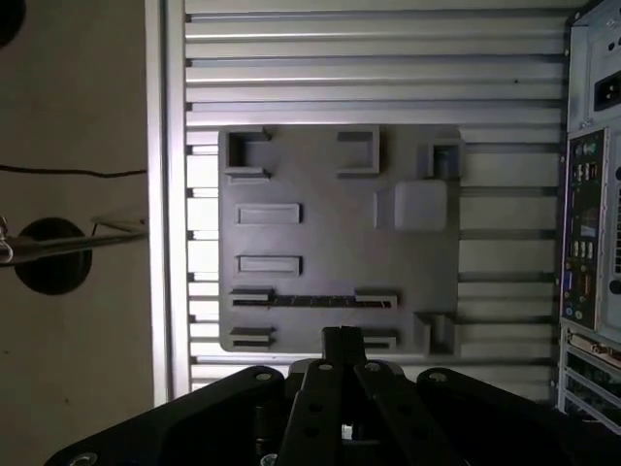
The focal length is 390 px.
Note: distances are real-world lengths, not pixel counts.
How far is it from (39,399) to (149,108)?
1.274m

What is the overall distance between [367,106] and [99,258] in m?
1.082

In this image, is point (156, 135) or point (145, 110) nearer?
point (156, 135)

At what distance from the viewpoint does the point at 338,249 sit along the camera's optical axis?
0.346 meters

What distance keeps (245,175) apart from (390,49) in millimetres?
173

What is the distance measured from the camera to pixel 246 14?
0.345 m

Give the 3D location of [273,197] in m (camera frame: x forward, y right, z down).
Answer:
(0.345, -0.034, -0.036)

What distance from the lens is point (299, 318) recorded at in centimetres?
35.0

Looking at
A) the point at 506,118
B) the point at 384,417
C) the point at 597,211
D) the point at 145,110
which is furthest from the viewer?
the point at 145,110

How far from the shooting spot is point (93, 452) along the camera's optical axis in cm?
8.0

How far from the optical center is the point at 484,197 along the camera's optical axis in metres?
0.347

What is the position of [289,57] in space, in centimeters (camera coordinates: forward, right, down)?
(34.6, -2.0, -16.3)

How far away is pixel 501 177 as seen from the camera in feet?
1.134

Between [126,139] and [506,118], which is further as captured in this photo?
[126,139]

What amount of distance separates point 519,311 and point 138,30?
1239 mm

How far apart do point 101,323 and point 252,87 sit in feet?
3.562

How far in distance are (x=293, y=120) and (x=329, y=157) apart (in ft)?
0.157

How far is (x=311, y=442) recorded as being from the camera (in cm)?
7.9

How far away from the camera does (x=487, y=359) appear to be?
356 mm

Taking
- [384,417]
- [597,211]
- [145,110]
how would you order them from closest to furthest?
[384,417] < [597,211] < [145,110]

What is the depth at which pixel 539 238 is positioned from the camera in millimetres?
348

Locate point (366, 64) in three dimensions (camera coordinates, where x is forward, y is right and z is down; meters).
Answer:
(0.344, 0.050, -0.155)
